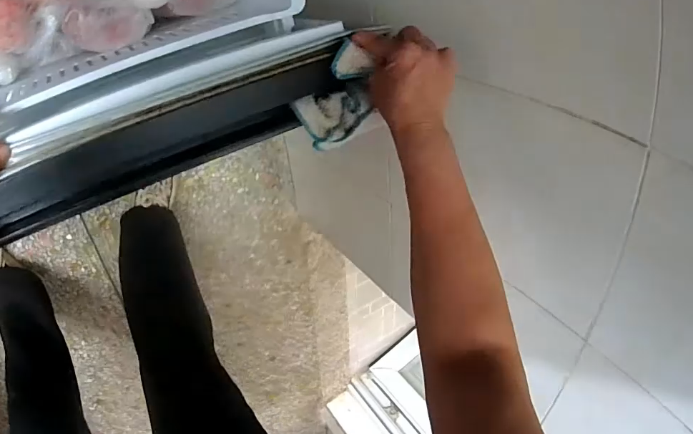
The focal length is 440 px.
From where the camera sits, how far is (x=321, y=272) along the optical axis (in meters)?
1.320

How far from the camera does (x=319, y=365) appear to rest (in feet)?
5.015

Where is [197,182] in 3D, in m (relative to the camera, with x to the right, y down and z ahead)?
(-0.334, -0.078, 0.947)

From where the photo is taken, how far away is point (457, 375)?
31.5 cm

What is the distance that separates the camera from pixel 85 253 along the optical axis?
2.830 ft

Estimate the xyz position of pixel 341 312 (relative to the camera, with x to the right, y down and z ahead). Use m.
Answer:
(-0.010, 0.316, 1.459)

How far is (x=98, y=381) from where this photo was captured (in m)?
1.024

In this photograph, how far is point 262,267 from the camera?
1188 mm

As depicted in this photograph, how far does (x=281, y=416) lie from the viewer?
61.36 inches

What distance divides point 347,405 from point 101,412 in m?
0.938

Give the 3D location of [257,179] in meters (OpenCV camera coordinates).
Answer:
(-0.215, -0.091, 1.044)

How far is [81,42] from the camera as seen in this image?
375mm

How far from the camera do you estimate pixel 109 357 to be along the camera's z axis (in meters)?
1.021
